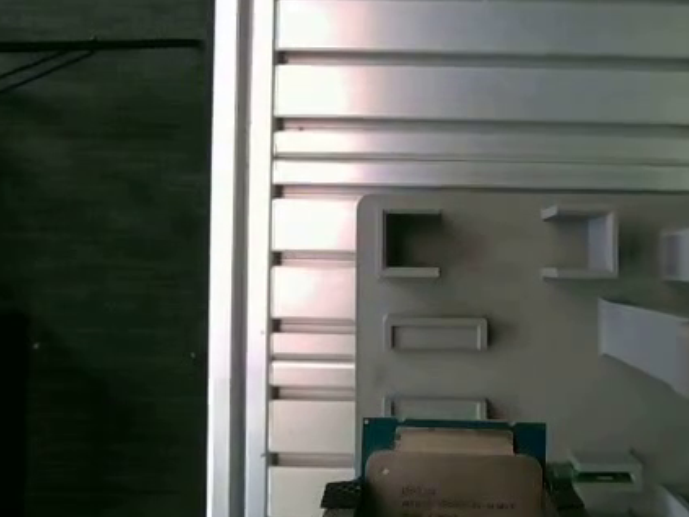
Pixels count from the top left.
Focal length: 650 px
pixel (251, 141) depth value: 0.392 m
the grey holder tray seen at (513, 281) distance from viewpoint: 0.368 m
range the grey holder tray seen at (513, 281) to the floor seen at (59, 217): 1.115 m
